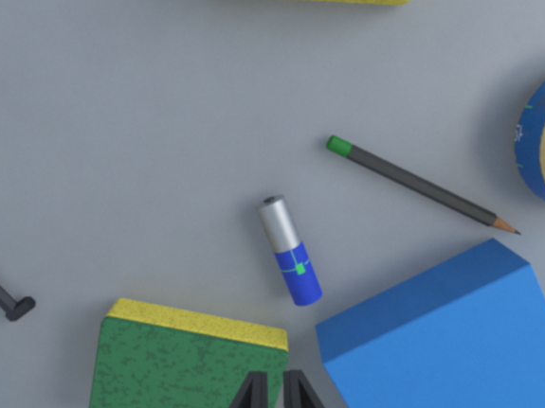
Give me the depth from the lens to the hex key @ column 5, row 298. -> Estimated at 281 mm.
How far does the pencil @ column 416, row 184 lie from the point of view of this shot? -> Roughly 261 mm.
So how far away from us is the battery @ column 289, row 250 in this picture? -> I'd estimate 261 mm.
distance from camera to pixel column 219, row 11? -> It's roughly 246 mm from the lens.
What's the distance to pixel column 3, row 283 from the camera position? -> Approximately 285 mm.
